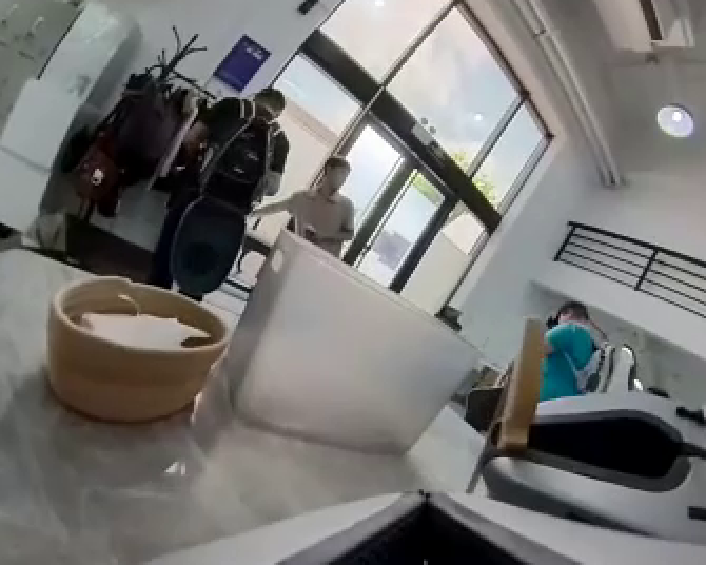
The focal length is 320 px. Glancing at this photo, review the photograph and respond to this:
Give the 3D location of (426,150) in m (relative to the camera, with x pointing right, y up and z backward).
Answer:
(0.870, 1.677, -3.886)

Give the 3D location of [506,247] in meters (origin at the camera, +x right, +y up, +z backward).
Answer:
(2.365, 0.606, -4.641)

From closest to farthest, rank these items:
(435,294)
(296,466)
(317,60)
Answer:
1. (296,466)
2. (317,60)
3. (435,294)

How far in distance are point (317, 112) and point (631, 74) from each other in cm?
496.2

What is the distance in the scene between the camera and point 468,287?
4.643m

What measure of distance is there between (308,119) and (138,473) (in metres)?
3.697

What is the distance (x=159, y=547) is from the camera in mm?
180

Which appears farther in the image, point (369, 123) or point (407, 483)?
point (369, 123)

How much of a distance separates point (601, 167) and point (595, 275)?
207.2 centimetres

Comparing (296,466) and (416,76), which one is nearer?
(296,466)

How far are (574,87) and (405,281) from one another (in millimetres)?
3803

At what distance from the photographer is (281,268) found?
39.6 cm

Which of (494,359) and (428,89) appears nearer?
(428,89)

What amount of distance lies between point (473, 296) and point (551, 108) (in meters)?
3.208

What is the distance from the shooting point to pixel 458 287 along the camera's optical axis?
4813 mm

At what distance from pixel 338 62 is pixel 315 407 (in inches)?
149.57

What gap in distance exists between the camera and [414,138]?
12.402 ft

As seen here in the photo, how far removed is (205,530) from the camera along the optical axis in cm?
21.6

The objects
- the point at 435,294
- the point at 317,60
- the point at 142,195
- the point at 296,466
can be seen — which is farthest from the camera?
the point at 435,294

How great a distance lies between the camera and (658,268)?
11.465 ft

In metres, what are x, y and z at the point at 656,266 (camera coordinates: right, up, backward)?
(4.487, 0.437, -3.528)

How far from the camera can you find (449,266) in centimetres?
466.6

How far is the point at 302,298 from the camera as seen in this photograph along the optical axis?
0.363 meters
